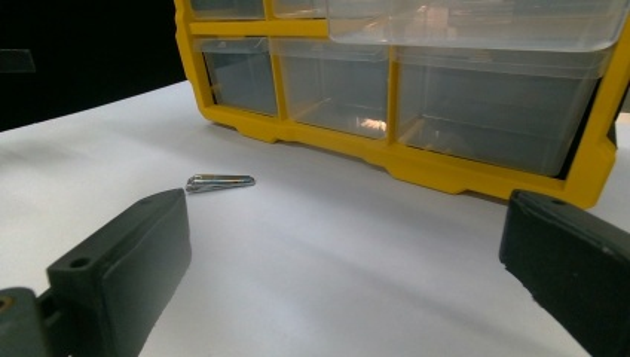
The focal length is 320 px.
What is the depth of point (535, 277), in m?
0.079
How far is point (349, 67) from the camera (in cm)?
26.7
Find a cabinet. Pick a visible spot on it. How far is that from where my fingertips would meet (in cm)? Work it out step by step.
Where the fingertips would meet: pixel (340, 197), depth ≈ 11.2 cm
Cabinet: pixel (416, 97), depth ≈ 24.5 cm
Forward = object depth - fingertip depth = 24.5 - 11.2 = 13.3 cm
Right of the fingertips ≈ 6.9 cm
Down from the fingertips ≈ -6.8 cm
Distance = √(forward² + right² + down²) = √(13.3² + 6.9² + (-6.8)²) = 16.5 cm
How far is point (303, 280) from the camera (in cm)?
18.5
